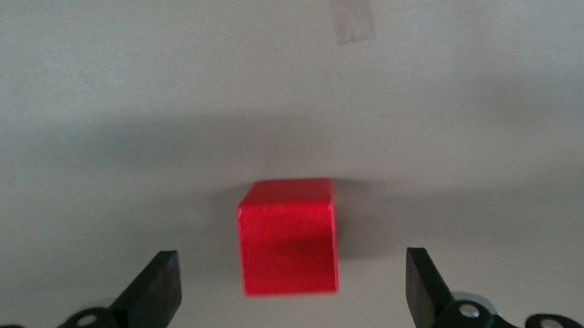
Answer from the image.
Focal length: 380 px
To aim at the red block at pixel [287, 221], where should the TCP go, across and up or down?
0.2 inches left and 0.2 inches up.

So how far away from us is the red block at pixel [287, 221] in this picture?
That's 7.6 inches.

